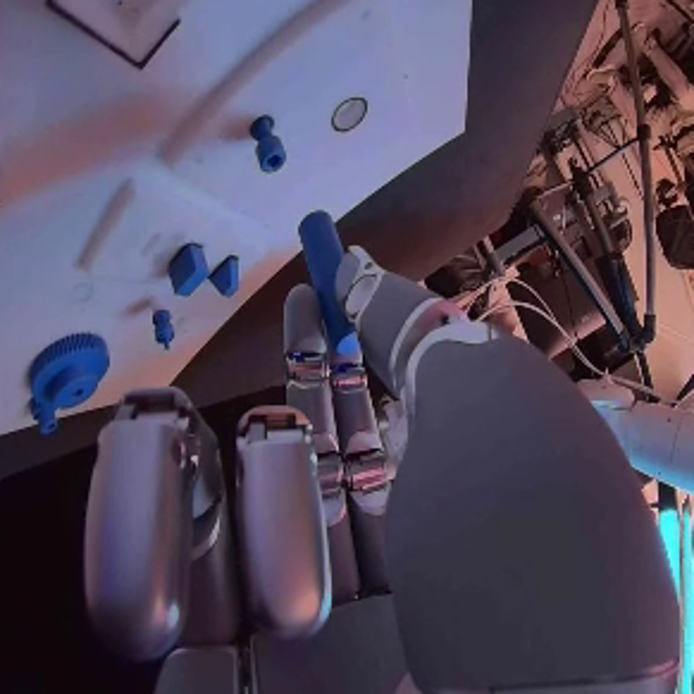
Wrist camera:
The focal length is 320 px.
- From the camera, how far is the spot at (468, 180)? Roughly is fine.
- around 35 centimetres
- Estimate depth: the spot at (227, 134). Roughly is fine.
- around 15 centimetres
- Which one is closer up, the spot at (378, 87) or the spot at (471, 79)?
- the spot at (378, 87)
